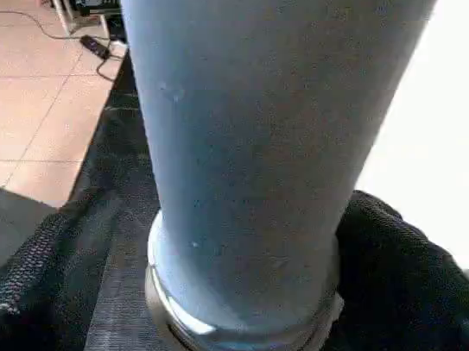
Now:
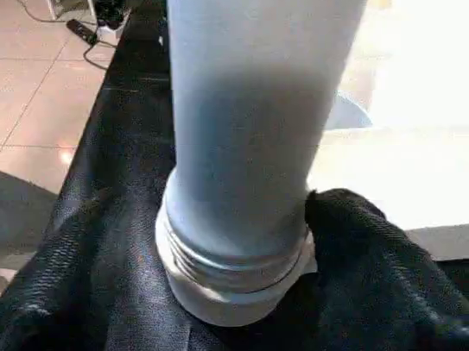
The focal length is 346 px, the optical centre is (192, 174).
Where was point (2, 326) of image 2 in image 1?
on the gripper
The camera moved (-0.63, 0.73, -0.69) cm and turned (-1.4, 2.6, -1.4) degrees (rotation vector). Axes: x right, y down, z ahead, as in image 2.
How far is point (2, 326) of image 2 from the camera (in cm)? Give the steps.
Match in image 1: it moves with the camera, so can't triangulate
Depth: about 6.1 cm
